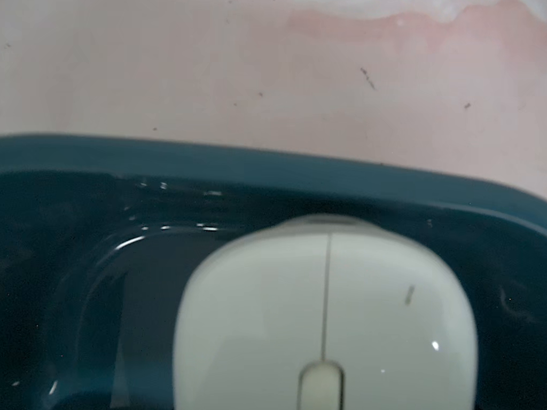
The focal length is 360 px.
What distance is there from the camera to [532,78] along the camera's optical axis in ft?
0.400

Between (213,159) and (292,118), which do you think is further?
(292,118)

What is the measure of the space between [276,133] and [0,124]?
91 mm

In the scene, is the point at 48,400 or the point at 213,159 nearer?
the point at 213,159

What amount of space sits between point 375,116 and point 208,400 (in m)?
0.099

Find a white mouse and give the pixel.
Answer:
(325, 362)

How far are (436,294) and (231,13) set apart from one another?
4.45 inches

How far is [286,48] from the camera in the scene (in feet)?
0.420

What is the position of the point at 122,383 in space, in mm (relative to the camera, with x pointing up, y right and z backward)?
(-54, -47, -123)

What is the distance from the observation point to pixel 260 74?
0.128 m

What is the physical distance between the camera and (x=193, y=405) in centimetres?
6.5

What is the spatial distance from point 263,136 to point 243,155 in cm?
6.7

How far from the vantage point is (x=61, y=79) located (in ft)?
0.432

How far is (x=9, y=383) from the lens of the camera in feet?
0.372

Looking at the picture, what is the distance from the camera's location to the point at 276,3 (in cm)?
12.8

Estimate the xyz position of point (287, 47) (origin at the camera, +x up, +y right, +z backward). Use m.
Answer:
(0.053, 0.006, -0.128)

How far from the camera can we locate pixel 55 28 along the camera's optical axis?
0.433 feet

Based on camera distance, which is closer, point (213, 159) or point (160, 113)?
point (213, 159)
